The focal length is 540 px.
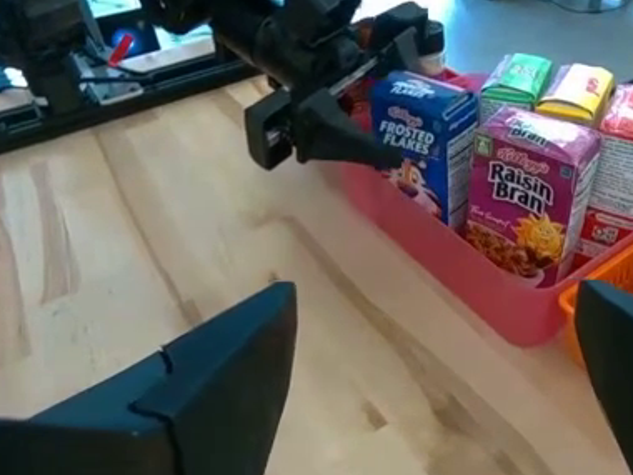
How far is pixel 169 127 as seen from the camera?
659 mm

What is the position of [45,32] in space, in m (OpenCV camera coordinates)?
(-0.272, -0.209, 0.587)

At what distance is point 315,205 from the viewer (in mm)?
505

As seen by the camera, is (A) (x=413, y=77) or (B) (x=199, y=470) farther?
(A) (x=413, y=77)

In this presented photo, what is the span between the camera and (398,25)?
43.1 centimetres

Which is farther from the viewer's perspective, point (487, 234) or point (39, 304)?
point (39, 304)

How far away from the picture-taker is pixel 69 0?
59.4 cm

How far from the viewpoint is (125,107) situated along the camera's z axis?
2.264 feet

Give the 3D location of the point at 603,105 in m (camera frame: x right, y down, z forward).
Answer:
(0.203, -0.093, 0.354)

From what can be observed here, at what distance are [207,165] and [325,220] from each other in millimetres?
166

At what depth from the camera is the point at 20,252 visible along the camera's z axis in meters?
0.513

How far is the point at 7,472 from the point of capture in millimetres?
41

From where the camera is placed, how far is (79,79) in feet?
2.181

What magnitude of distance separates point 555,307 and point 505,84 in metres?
0.164

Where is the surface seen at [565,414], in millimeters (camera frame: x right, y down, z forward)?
(151, 107, 313)

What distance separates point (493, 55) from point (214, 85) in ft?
7.457

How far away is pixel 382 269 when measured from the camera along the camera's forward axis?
430 mm

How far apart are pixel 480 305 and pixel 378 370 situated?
83 millimetres

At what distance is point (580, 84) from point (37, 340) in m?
0.432

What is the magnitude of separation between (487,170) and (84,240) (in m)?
0.358

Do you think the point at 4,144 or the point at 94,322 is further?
the point at 4,144

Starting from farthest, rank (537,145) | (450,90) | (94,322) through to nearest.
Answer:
(94,322), (450,90), (537,145)

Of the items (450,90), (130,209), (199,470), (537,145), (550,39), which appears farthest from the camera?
(550,39)
